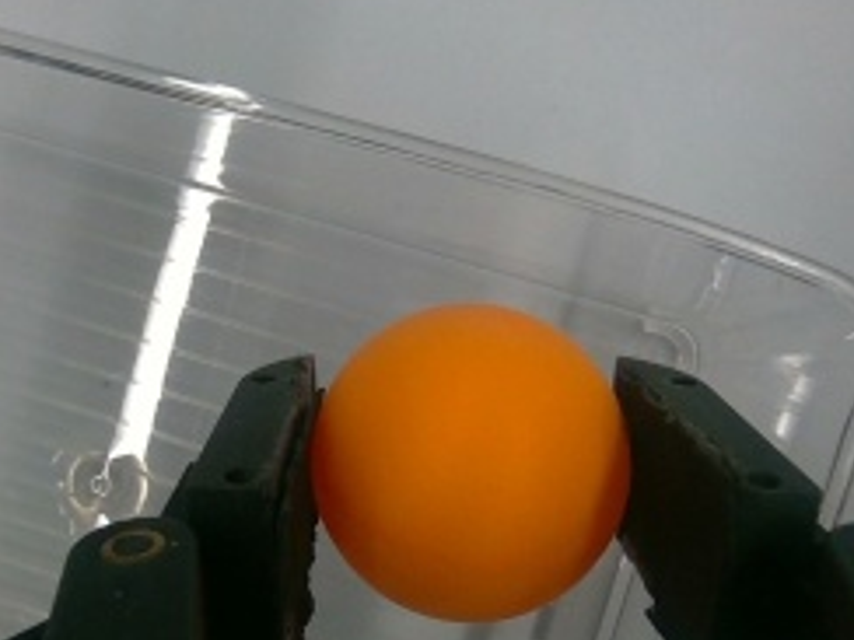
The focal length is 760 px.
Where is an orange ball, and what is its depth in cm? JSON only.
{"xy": [467, 442], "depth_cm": 7.6}
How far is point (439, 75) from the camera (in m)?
0.18
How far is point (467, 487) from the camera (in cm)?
7.5
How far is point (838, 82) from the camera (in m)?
0.18
